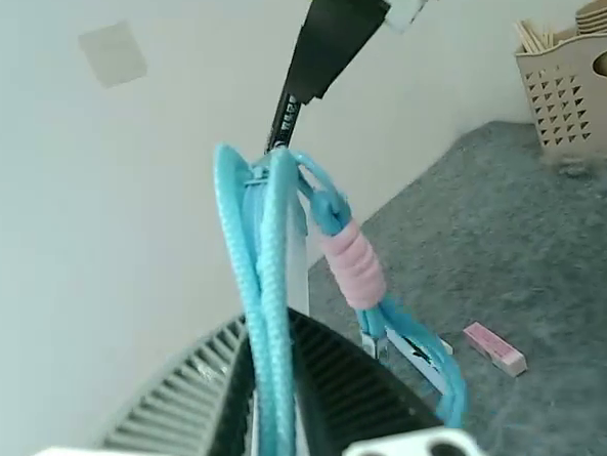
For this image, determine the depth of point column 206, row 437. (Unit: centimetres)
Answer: ~8.0 cm
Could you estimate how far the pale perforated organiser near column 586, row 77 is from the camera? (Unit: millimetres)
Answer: ~521 mm
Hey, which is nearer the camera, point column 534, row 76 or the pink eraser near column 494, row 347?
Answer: the pink eraser near column 494, row 347
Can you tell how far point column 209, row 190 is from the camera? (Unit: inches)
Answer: ~22.7 in
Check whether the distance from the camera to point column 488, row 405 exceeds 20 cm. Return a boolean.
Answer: true
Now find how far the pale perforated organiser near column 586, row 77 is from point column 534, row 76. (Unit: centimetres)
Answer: ~5.5 cm
